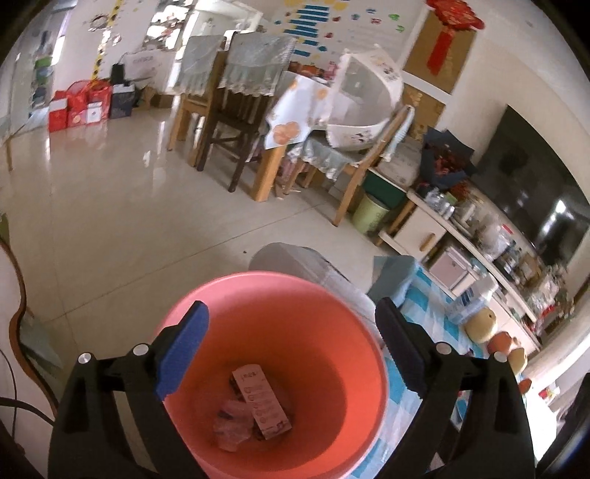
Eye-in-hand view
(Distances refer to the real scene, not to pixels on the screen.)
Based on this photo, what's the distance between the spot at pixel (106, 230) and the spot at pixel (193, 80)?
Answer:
The 3D distance between the spot at pixel (106, 230) and the spot at pixel (193, 80) comes to 98.3 centimetres.
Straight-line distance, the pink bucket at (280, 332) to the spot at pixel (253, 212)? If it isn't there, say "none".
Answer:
The distance from the pink bucket at (280, 332) to the spot at pixel (253, 212) is 103.5 centimetres.
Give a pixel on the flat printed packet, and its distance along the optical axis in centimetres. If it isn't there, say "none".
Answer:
(261, 400), 29.0 centimetres
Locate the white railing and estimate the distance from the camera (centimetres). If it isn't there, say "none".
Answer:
none
